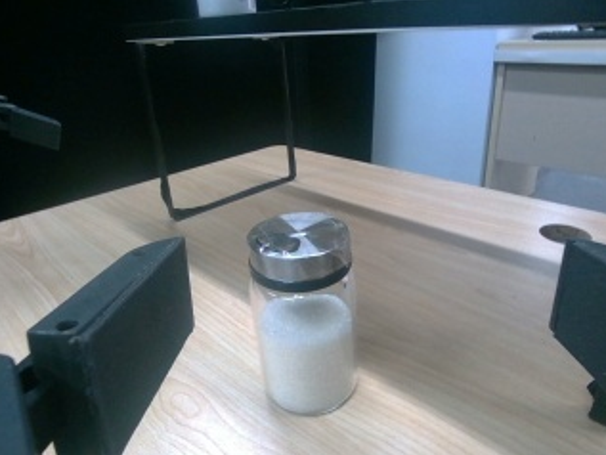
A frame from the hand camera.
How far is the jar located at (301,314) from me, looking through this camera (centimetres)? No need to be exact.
29
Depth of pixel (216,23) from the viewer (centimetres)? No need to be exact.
46
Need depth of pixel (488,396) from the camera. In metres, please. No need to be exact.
0.32
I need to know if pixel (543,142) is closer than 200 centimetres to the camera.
yes
